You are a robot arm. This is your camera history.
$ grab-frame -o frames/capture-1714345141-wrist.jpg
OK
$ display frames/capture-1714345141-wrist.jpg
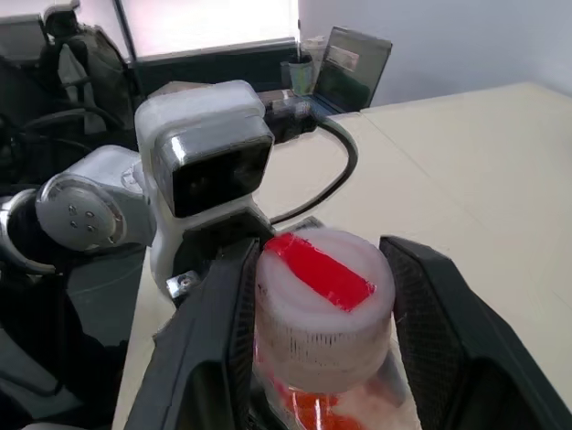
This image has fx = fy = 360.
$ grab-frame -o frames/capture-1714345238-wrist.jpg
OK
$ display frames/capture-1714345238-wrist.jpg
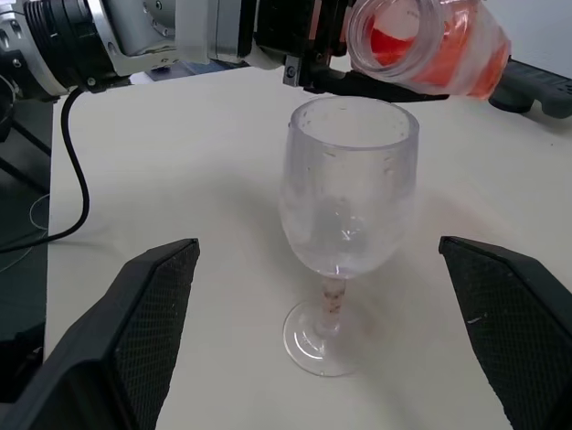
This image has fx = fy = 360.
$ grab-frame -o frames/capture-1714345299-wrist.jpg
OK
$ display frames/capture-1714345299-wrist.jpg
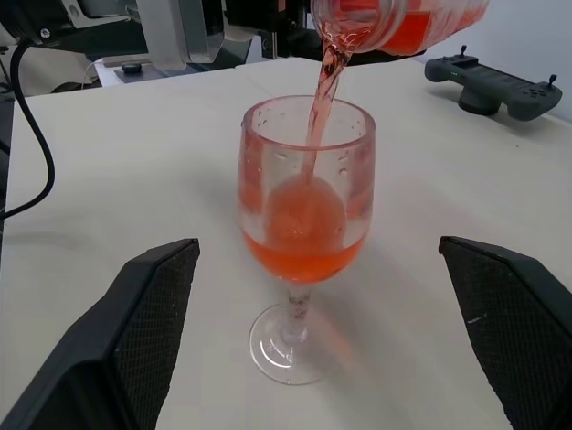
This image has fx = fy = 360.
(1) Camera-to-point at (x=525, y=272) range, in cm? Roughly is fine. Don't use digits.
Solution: Seven centimetres.
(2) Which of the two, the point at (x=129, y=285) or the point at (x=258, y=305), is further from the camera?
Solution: The point at (x=258, y=305).
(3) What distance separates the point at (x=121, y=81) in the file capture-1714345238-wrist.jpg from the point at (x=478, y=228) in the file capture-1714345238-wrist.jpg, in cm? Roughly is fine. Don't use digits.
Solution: Thirty-five centimetres.
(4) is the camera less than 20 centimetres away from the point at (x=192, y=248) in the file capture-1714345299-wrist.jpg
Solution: Yes.
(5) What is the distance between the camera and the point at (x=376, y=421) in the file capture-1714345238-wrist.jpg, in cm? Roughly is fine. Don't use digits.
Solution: Twenty-two centimetres.
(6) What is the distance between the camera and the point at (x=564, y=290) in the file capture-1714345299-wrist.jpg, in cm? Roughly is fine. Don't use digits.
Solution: Seven centimetres.
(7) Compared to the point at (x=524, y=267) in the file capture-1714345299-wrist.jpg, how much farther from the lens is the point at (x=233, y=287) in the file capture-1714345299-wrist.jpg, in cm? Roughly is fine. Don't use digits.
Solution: Twenty-two centimetres.
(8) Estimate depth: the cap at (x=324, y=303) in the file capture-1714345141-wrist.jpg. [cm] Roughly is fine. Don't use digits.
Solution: Nine centimetres.
